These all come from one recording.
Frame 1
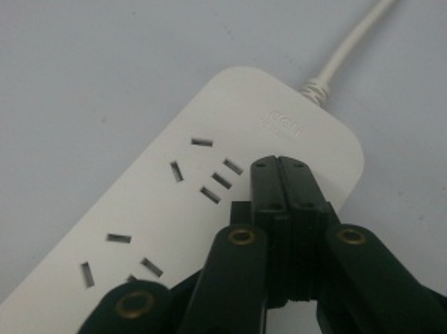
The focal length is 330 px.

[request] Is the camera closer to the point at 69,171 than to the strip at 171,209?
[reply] no
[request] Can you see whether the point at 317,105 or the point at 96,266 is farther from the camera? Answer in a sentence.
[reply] The point at 317,105, it's more distant.
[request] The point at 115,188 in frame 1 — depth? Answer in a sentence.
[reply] I'd say 4.6 in.
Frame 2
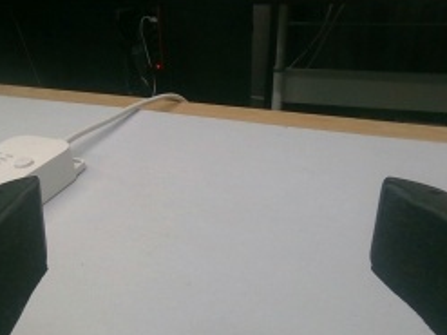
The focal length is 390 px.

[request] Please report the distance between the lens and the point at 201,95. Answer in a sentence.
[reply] Its depth is about 92.3 in.
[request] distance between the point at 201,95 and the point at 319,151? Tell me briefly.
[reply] Estimated: 79.4 in.
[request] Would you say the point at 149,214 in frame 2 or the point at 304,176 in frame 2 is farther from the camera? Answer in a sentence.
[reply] The point at 304,176 in frame 2, it's more distant.
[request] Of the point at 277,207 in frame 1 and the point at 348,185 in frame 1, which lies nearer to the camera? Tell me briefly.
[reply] the point at 277,207 in frame 1
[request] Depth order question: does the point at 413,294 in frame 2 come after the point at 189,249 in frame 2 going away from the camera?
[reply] no
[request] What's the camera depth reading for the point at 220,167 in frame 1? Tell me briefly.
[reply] Roughly 4.7 in.
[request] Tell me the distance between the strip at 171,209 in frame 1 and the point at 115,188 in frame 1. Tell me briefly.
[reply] roughly 0.8 in
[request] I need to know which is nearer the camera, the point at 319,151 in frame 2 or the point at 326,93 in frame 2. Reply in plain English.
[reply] The point at 319,151 in frame 2, by the look of it.
